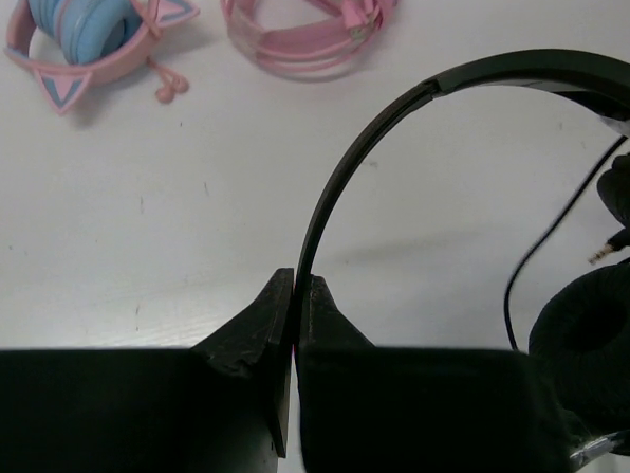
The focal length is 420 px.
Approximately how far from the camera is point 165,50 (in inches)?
18.02

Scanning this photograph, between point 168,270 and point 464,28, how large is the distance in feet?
1.538

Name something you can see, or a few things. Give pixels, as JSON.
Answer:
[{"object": "cable", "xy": [552, 229]}]

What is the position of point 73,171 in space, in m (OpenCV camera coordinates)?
(-0.239, -0.064, 0.409)

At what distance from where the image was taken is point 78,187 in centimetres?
40.5

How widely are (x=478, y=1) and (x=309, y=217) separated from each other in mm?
385

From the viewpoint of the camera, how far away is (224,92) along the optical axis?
455mm

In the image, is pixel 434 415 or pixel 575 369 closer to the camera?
pixel 434 415

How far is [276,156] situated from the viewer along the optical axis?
44.5 cm

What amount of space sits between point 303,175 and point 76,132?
235mm

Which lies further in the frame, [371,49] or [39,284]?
[371,49]

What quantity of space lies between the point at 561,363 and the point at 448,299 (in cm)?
26.8

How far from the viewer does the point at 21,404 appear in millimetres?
32

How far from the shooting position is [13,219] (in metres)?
0.389

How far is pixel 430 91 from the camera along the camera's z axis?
123mm

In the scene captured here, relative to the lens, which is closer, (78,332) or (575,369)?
(575,369)

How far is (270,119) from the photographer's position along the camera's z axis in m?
0.456

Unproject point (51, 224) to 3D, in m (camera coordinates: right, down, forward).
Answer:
(-0.251, -0.011, 0.392)
